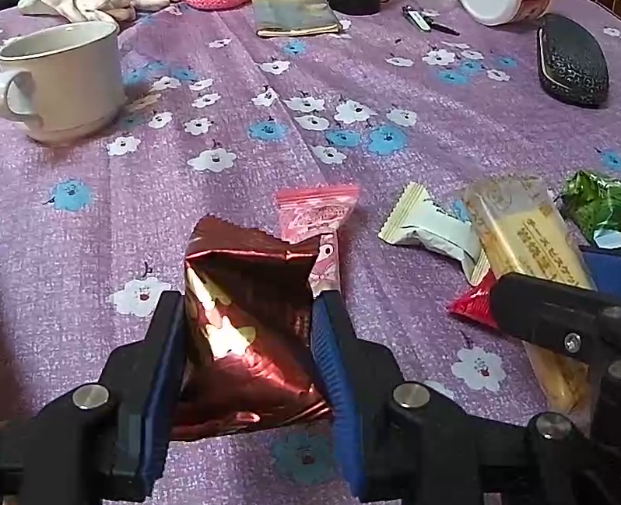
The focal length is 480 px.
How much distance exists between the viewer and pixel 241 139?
0.933ft

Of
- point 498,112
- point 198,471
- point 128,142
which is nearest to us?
point 198,471

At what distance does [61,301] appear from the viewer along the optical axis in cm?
19.8

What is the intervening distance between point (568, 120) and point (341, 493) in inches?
11.94

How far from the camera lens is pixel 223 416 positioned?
10.3cm

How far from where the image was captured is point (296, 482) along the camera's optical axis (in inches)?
6.02

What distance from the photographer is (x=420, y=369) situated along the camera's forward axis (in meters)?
0.183

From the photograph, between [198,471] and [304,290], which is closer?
[304,290]

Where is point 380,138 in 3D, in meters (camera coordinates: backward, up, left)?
(-0.282, 0.068, -0.043)

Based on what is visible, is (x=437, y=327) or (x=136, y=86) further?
(x=136, y=86)

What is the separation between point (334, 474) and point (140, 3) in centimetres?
50.4

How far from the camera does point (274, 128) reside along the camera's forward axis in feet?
0.956

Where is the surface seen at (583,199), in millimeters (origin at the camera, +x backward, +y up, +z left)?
(-234, 23, -153)

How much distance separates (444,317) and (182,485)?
124 millimetres

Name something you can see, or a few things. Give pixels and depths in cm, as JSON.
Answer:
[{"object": "dark red foil snack", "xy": [247, 341], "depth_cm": 10.3}]

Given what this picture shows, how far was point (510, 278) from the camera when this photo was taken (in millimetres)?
136

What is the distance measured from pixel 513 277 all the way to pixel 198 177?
179mm

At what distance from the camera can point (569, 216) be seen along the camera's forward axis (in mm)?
246
